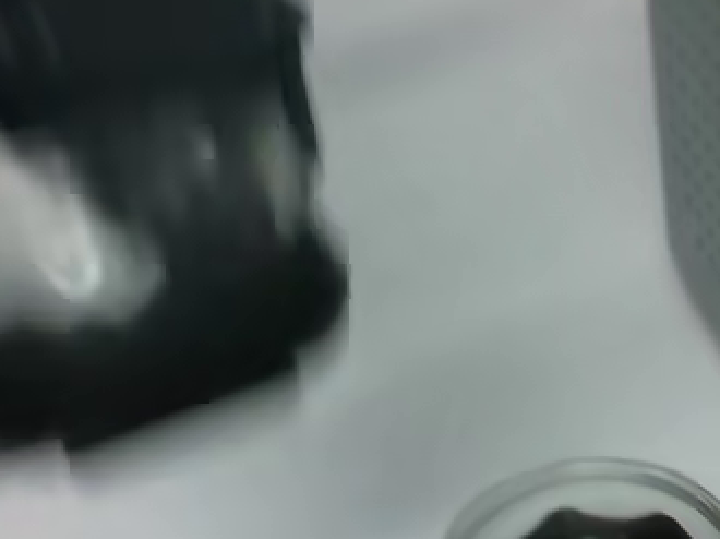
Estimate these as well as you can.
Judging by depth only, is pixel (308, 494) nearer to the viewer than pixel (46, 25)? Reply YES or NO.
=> NO
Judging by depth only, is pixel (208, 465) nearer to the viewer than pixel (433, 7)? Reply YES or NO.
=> YES
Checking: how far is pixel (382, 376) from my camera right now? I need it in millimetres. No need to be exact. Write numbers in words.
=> four hundred fifty-eight millimetres
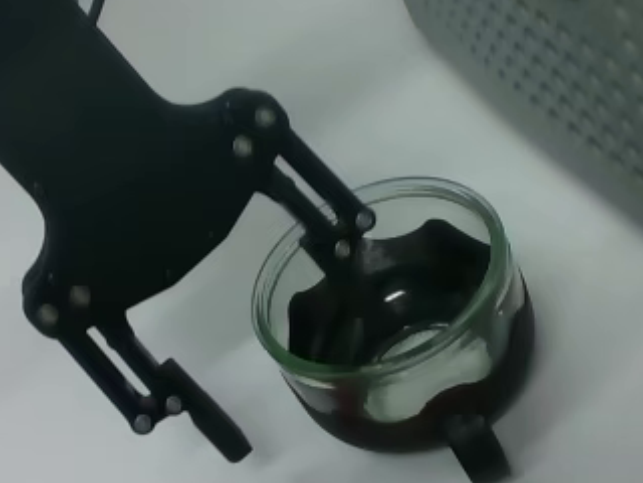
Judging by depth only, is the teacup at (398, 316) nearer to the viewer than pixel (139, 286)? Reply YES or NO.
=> NO
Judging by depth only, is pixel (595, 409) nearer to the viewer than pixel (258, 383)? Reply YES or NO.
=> YES
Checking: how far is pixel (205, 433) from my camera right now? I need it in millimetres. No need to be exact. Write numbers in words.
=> three hundred fifty-seven millimetres
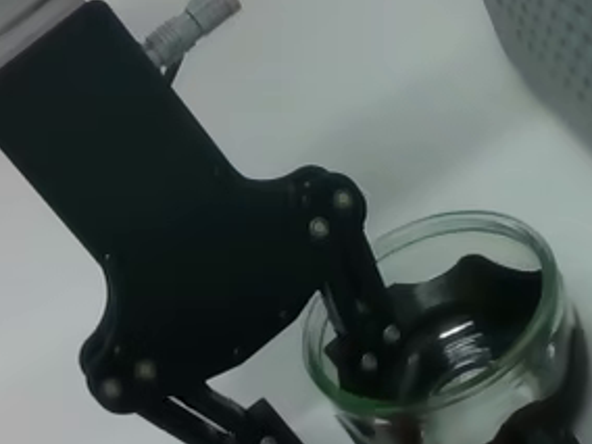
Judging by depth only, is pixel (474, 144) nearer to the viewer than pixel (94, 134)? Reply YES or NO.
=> NO
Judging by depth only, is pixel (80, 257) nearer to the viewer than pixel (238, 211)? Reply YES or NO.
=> NO
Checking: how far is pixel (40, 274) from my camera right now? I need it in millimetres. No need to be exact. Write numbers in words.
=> five hundred forty-two millimetres
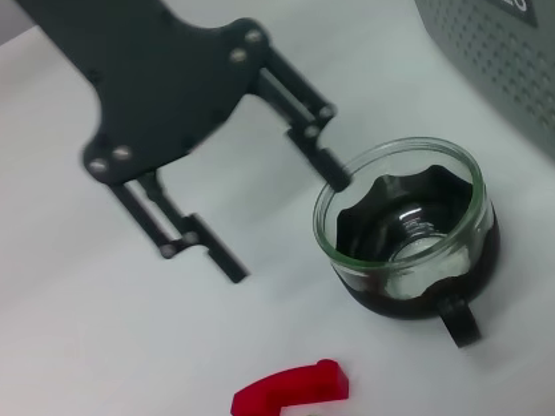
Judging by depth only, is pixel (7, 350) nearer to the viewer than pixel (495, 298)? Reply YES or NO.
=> NO
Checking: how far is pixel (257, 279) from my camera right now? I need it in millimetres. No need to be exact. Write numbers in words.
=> four hundred thirteen millimetres
